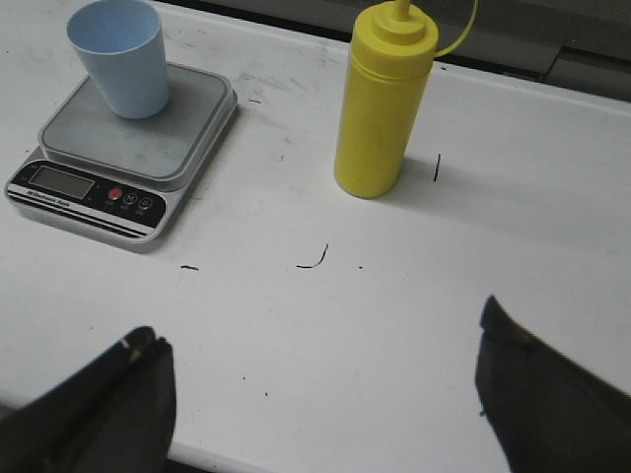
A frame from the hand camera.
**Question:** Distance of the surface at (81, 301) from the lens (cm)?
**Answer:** Approx. 39.4 centimeters

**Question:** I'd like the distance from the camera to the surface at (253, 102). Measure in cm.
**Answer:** Approx. 53.1 centimeters

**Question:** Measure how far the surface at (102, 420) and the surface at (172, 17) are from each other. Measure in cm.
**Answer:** Approx. 61.3 centimeters

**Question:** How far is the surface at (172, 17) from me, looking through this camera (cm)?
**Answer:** Approx. 60.6 centimeters

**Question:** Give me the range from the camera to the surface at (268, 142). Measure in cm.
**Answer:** Approx. 50.0 centimeters

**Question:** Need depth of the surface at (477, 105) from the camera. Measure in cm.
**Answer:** Approx. 54.6 centimeters

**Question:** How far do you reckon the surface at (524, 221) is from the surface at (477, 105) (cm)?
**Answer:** Approx. 15.6 centimeters

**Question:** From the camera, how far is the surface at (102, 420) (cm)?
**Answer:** Approx. 8.4 centimeters

